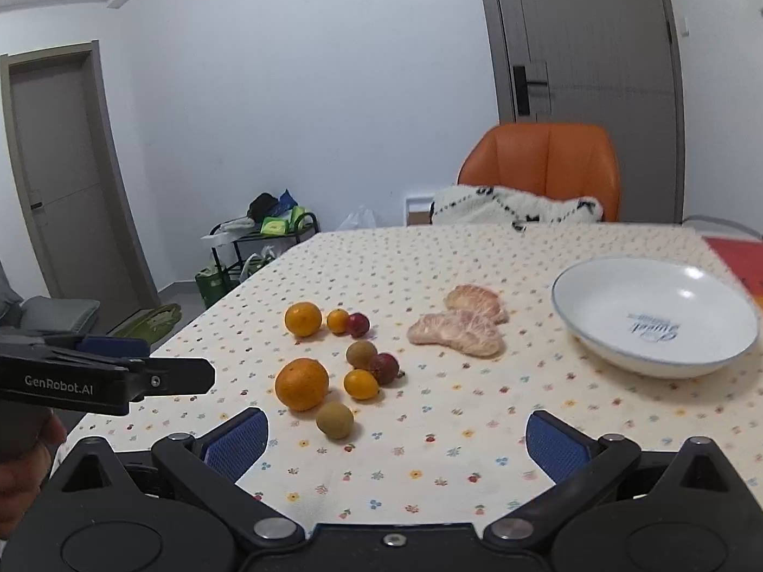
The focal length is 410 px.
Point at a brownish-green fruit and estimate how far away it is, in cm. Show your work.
Pixel: (333, 418)
Edge pixels: (317, 412), (351, 429)
Apparent span = sqrt((351 - 317)**2 + (429 - 412)**2) = 38 px
True span ~ 2.7 cm
Depth = focal length * true span / apparent span = 410 * 2.7 / 38 = 29.1 cm
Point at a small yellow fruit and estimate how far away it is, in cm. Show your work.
Pixel: (360, 384)
Edge pixels: (348, 373), (373, 397)
Apparent span = sqrt((373 - 348)**2 + (397 - 373)**2) = 35 px
True span ~ 2.8 cm
Depth = focal length * true span / apparent span = 410 * 2.8 / 35 = 32.8 cm
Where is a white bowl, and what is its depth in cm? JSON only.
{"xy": [655, 317], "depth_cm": 34.2}
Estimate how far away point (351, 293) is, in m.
0.51
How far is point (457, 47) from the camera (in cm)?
153.0
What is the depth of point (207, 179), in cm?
223.3
